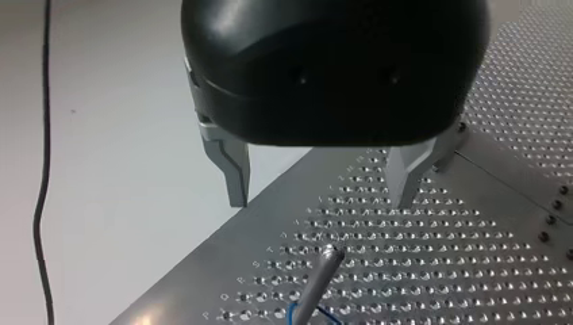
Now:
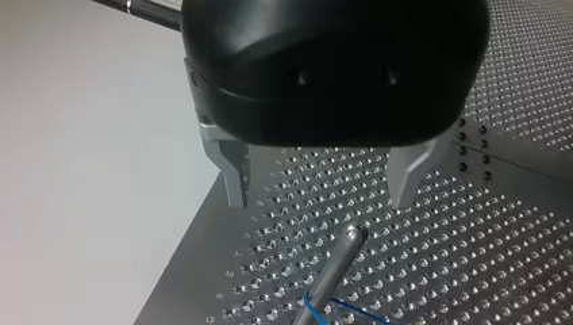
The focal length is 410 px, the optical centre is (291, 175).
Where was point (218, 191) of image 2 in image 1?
[275, 188]
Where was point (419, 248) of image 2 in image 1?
[456, 305]
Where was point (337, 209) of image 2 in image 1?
[382, 238]
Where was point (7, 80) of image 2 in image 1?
[143, 53]
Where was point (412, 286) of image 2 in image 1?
out of view
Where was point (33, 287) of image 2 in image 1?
[101, 221]
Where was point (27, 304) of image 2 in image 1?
[92, 232]
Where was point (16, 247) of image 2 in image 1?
[102, 186]
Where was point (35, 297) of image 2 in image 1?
[100, 229]
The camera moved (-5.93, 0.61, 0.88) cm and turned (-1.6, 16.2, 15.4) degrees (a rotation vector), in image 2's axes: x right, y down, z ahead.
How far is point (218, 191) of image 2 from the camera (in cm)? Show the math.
In image 1: (275, 188)
Lens distortion: small
Without the rotation = (275, 188) rotated by (1.6, -16.2, -15.4) degrees = (159, 197)
Parallax in x = 159 - 218 = -59 px
Pixels from centre = 159 - 291 = -132 px
Depth = (focal length * move right - pixels from centre * move ahead) / parallax = (410 * (-5.93) - (-132) * 0.88) / (-59) = (-2431.3 - (-116.16)) / (-59) = -2315.14 / (-59) = 39.2 cm
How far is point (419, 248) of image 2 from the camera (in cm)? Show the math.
In image 1: (456, 305)
Lens distortion: small
Without the rotation = (456, 305) rotated by (1.6, -16.2, -15.4) degrees = (357, 254)
Parallax in x = 357 - 419 = -62 px
Pixels from centre = 357 - 291 = 66 px
Depth = (focal length * move right - pixels from centre * move ahead) / parallax = (410 * (-5.93) - 66 * 0.88) / (-62) = (-2431.3 - 58.08) / (-62) = -2489.38 / (-62) = 40.2 cm
